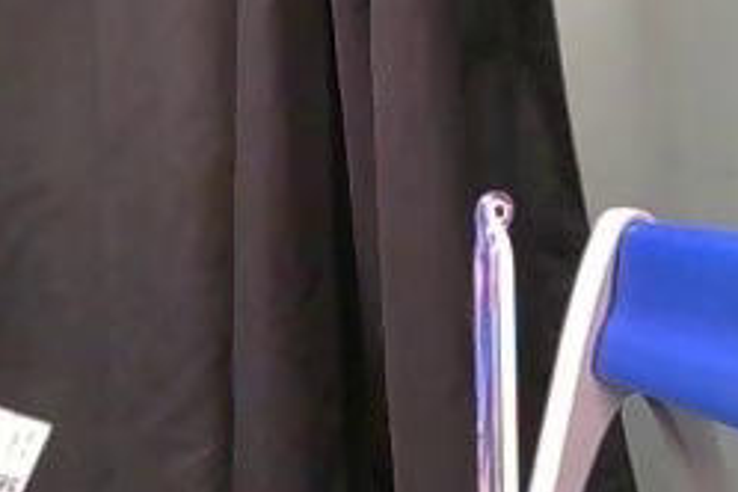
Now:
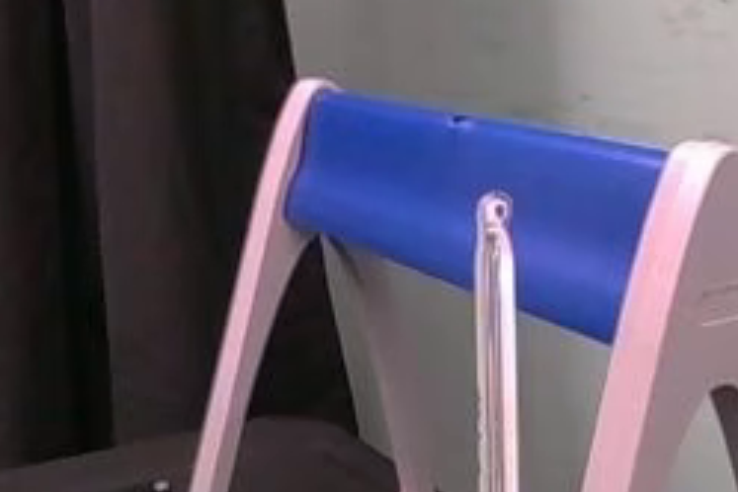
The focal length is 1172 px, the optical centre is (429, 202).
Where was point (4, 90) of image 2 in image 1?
[286, 235]
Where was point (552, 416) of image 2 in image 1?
out of view
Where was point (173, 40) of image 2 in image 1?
[456, 177]
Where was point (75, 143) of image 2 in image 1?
[357, 289]
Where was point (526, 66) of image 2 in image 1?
out of view
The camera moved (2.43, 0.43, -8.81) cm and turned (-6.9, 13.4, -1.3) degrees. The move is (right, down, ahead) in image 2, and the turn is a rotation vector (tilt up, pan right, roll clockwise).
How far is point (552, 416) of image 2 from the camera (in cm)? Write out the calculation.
Match in image 1: out of view, so can't triangulate
Estimated depth ≈ 112.3 cm
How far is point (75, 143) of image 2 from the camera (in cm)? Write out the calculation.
Match in image 1: (357, 289)
Lens distortion: small
With the camera's turn undone = (357, 289) rotated by (6.9, -13.4, 1.3) degrees = (72, 143)
Disparity in x = 72 − 75 = -3 px, too small to triangulate
Estimated depth ≈ 109.4 cm
